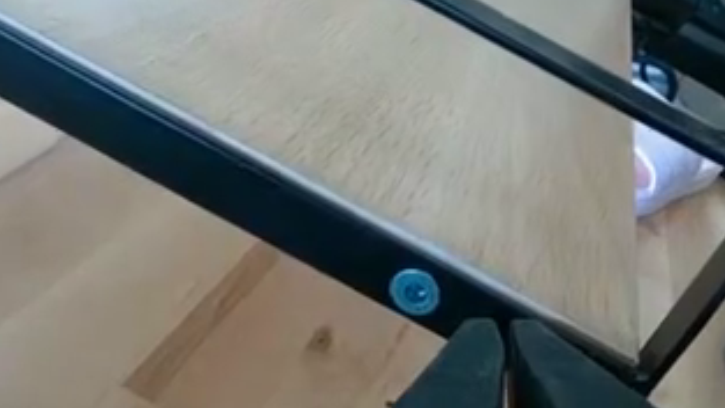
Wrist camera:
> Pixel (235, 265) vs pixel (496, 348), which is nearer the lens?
pixel (496, 348)
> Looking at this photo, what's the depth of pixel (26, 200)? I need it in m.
0.318 meters
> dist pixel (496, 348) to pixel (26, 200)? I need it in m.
0.273 meters
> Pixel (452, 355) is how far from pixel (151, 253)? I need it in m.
0.247 meters
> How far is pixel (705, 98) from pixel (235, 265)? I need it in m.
0.894 meters
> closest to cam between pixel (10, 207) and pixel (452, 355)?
pixel (452, 355)
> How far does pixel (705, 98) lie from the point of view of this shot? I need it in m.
1.017 meters
